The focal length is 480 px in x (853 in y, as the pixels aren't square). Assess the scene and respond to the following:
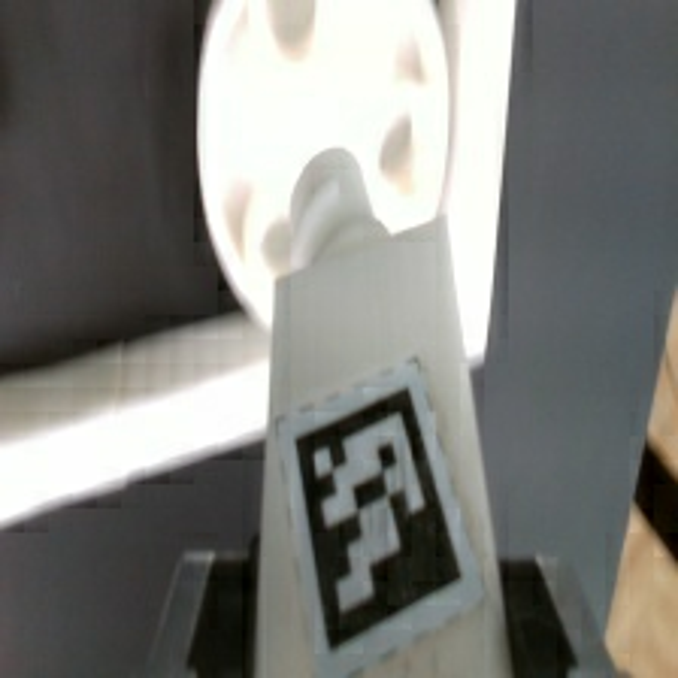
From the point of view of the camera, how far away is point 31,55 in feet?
0.590

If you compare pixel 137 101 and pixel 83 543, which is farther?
pixel 83 543

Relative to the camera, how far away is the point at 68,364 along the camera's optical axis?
214 mm

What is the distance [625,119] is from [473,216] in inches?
4.39

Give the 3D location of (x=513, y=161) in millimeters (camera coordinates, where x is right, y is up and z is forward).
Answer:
(88, 50, 249)

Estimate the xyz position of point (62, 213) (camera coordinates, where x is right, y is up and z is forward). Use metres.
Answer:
(-0.116, 0.028, 0.198)

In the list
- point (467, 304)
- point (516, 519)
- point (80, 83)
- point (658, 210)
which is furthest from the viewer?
point (516, 519)

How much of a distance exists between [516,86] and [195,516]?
0.678 ft

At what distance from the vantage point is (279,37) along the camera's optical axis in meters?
0.193

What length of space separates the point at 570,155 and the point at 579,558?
7.44 inches

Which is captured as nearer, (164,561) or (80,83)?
(80,83)

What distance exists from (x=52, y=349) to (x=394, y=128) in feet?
0.521

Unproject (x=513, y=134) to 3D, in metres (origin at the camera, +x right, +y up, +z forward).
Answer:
(0.086, 0.057, 0.245)

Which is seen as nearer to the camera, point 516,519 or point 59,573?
point 59,573

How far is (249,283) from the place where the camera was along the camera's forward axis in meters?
0.199

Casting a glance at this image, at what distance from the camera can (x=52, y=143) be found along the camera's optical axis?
0.190m

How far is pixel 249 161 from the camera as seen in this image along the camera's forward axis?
0.202m

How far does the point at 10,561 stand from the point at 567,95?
1.009 ft

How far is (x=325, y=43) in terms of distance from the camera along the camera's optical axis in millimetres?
197

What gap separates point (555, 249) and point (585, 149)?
34 mm

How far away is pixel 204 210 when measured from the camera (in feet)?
0.698

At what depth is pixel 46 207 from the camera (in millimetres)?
195

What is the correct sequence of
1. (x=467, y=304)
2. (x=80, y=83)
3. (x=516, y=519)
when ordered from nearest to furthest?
(x=80, y=83) → (x=467, y=304) → (x=516, y=519)
